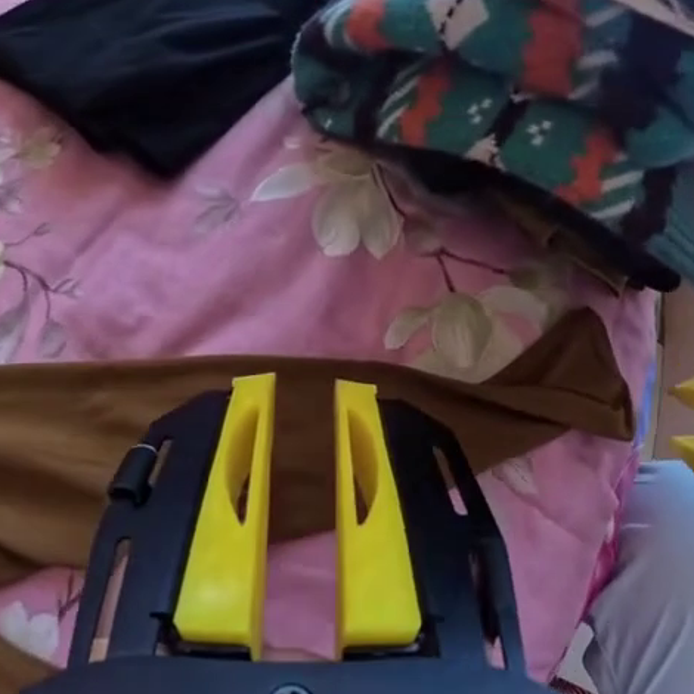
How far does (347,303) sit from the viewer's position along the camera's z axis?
25.1cm

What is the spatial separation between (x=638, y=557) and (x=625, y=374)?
152mm

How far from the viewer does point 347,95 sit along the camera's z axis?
0.864ft

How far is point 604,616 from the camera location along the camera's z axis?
27.1 cm

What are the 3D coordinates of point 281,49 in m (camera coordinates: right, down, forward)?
(-0.050, -0.249, 0.296)

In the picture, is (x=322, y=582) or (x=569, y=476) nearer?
(x=322, y=582)

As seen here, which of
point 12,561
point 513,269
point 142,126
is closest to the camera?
point 12,561

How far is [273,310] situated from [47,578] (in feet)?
0.639

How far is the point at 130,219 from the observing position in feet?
0.780

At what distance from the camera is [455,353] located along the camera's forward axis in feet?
0.844

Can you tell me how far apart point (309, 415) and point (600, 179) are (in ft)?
0.663

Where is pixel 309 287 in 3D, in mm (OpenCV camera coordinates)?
(-22, -36, 248)

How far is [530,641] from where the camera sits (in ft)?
0.713

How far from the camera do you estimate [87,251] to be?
0.224 m

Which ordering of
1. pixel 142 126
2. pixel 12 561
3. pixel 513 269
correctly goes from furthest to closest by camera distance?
1. pixel 513 269
2. pixel 142 126
3. pixel 12 561

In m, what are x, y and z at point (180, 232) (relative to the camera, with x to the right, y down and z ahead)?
(-0.103, -0.073, 0.243)

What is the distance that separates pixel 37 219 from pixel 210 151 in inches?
5.02

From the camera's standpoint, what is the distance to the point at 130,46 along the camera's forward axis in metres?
0.240

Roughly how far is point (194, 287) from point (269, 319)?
0.049 meters

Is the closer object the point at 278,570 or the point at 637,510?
the point at 278,570

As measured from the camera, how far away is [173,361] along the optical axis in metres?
0.208

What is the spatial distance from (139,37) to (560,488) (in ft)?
1.470

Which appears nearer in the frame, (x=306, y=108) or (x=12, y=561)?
(x=12, y=561)
